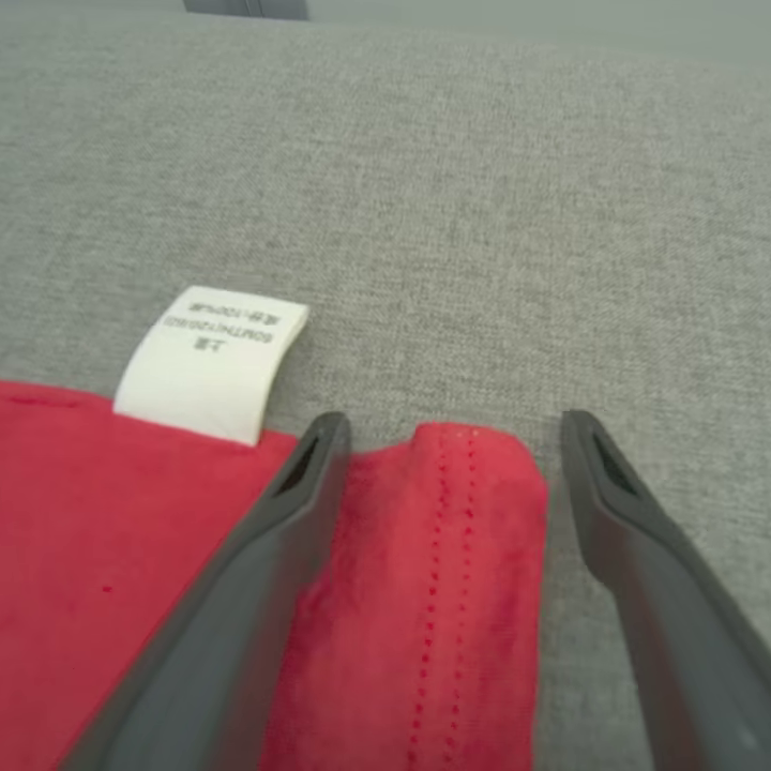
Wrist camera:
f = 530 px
Q1. What's the distance between the red hem and the white care label? Use a full sentence.
A1. As the crow flies, the red hem to the white care label is 5.4 cm.

Q2. Give me the width of the white care label, please. Use a full sentence.
A2. Width-wise, the white care label comes in at 2.7 cm.

Q3. Estimate the camera's range to the red hem. Use a full sentence.
A3. From the look of it, the red hem is 8.6 cm from the camera.

